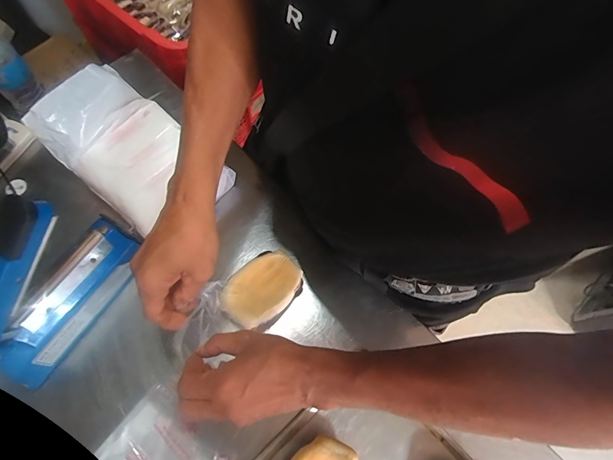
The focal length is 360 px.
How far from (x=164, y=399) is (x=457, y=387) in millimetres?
331

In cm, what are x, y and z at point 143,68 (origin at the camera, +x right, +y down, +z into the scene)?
(-29.4, -29.0, 62.8)

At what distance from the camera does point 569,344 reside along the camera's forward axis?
0.906 ft

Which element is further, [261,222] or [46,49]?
[46,49]

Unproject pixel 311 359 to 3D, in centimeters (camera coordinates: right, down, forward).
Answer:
(0.3, 11.7, 33.0)

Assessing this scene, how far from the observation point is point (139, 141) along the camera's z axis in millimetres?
505

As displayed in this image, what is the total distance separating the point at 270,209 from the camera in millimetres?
528

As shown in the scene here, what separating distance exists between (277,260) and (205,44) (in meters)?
0.262

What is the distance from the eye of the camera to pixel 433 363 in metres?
0.304

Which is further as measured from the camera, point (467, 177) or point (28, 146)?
point (28, 146)

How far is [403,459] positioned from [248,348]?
24.1cm

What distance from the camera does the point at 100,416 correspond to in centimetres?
41.8

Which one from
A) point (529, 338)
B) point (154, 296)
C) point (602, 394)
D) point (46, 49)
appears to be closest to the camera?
point (602, 394)

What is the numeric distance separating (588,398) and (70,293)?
482mm

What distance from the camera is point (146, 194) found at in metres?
0.476

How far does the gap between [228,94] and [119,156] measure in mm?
257

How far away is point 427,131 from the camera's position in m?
0.205

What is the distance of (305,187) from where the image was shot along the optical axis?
0.385m

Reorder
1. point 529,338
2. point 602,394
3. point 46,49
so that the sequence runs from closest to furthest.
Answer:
point 602,394, point 529,338, point 46,49

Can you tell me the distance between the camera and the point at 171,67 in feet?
2.133

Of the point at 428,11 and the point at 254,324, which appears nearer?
the point at 428,11

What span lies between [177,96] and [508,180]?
0.555m

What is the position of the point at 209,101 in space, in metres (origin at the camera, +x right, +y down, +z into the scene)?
(-0.088, -0.115, 0.320)
